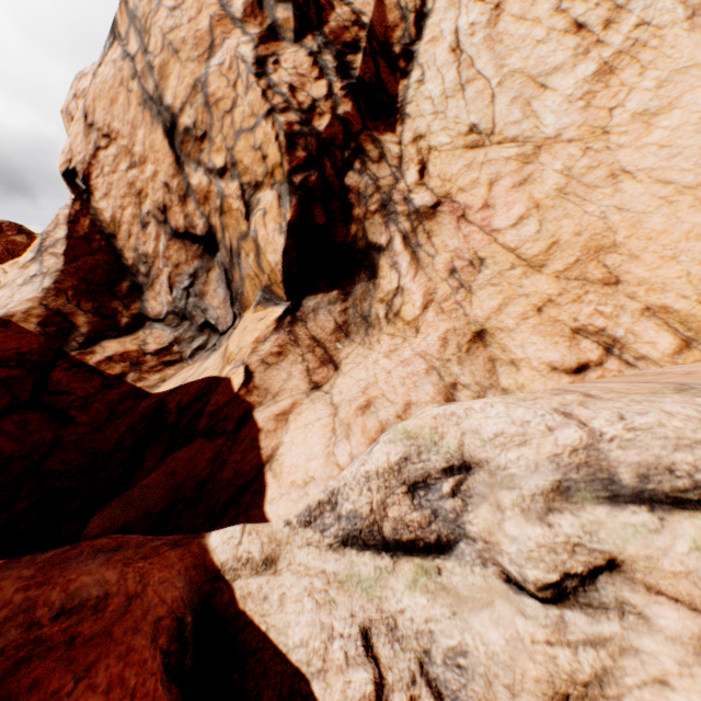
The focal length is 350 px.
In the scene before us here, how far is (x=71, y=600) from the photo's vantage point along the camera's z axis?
3168 mm

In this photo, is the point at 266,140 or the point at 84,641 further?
the point at 266,140

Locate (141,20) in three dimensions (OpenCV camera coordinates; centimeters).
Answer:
(-798, -1262, 1340)

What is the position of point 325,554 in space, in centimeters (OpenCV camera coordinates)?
(-34, 279, 479)

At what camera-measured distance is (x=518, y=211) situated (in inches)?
372

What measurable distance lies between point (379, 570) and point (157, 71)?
17430mm

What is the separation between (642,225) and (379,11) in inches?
470

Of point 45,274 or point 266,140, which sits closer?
point 266,140

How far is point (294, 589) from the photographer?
14.5 feet

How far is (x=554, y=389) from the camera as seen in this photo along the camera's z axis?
479 cm

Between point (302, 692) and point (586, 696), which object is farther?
point (302, 692)

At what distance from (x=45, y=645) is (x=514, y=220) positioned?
11.2m

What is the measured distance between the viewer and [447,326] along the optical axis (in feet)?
28.6

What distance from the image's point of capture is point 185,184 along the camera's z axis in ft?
42.6

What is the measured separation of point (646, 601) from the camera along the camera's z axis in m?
3.00

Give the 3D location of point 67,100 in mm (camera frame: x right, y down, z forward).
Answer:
(-15449, -13656, 19125)

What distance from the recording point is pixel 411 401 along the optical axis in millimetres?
7562

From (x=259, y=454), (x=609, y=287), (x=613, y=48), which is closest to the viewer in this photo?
(x=259, y=454)

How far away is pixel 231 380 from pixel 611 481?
25.5 ft

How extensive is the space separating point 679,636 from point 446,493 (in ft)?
7.31

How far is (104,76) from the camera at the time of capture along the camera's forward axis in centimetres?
1491

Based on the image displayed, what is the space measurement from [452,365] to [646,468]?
196 inches

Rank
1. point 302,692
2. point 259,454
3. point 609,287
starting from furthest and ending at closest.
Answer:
point 609,287 > point 259,454 > point 302,692
